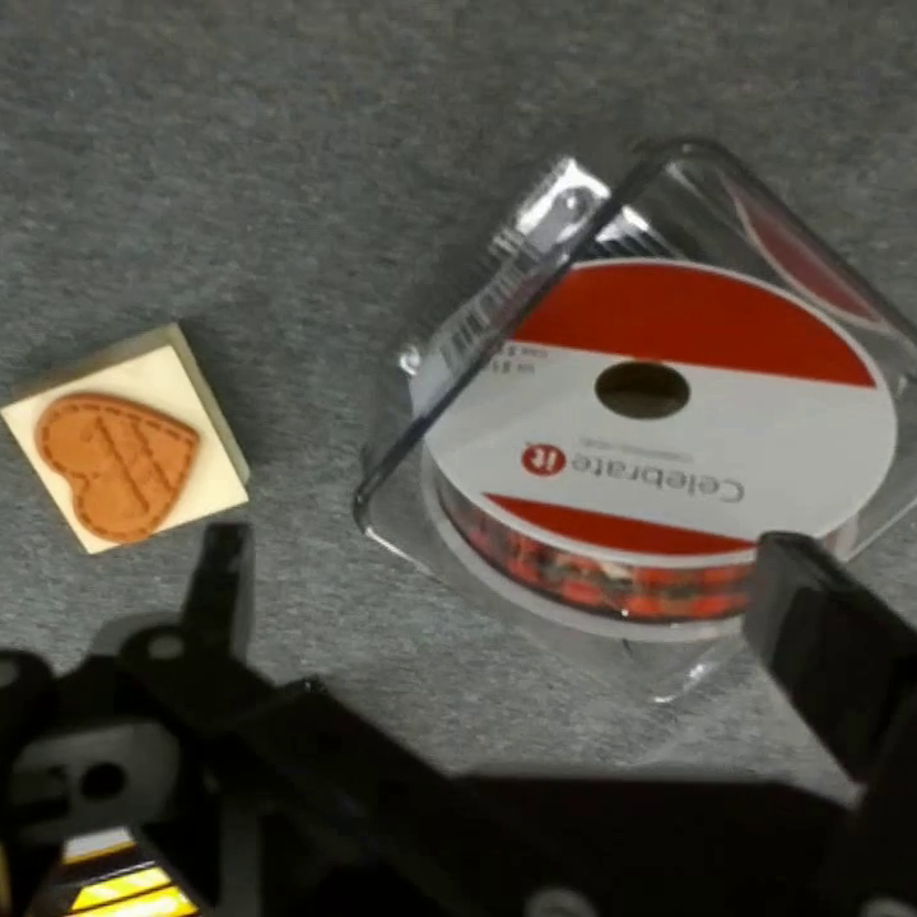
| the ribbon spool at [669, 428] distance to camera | 19 centimeters. |
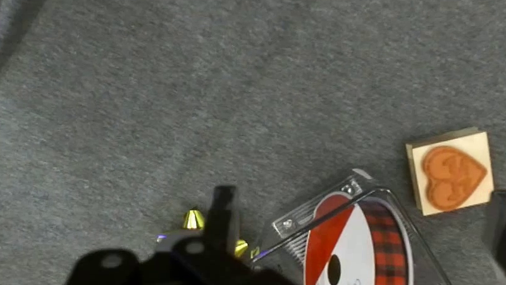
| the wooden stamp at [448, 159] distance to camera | 32 centimeters. |
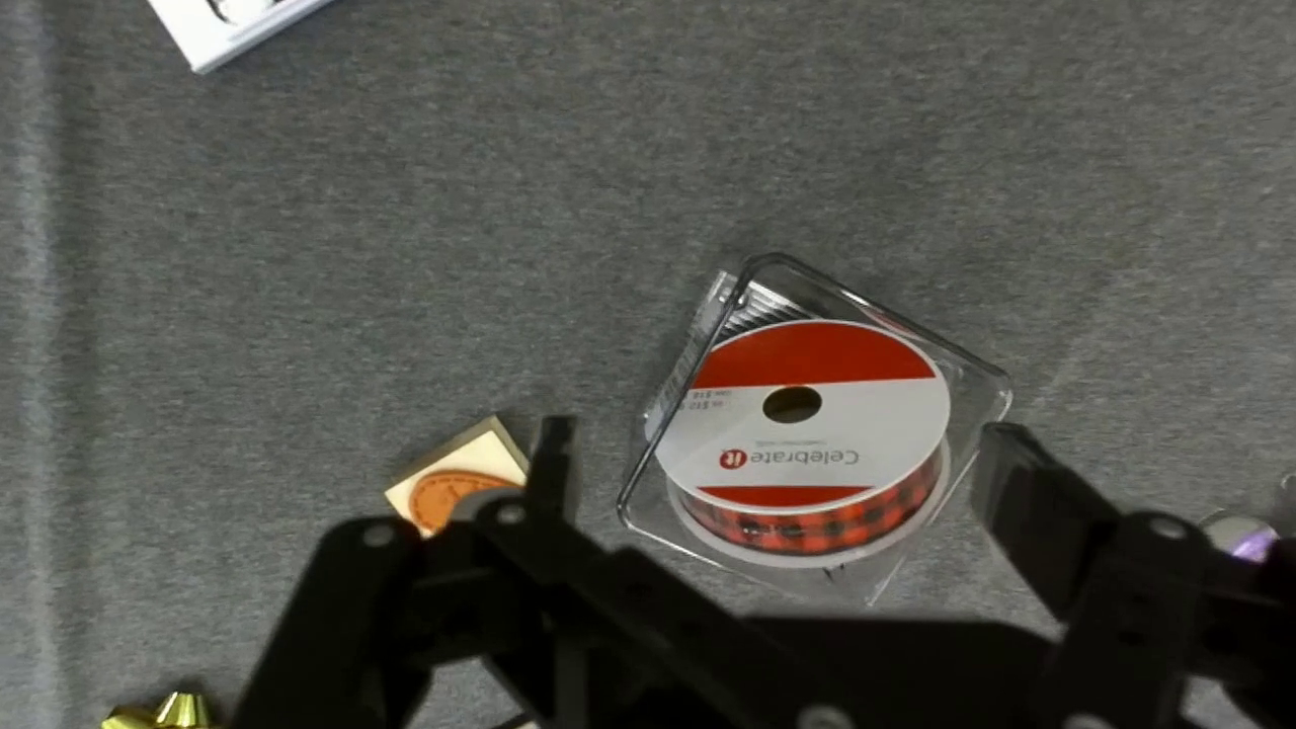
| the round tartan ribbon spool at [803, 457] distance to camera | 23 centimeters. |
